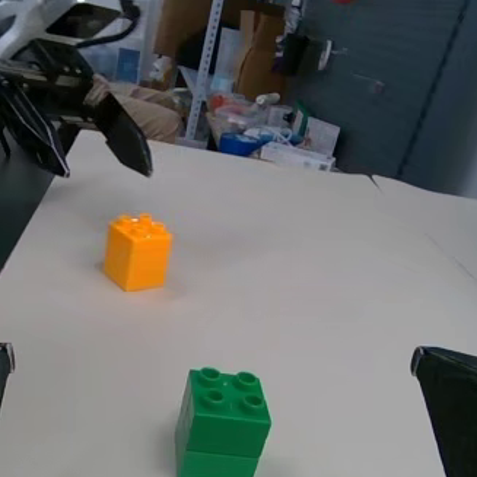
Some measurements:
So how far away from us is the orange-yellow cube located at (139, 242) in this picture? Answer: About 14 inches
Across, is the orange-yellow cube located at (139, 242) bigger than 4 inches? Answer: Nope
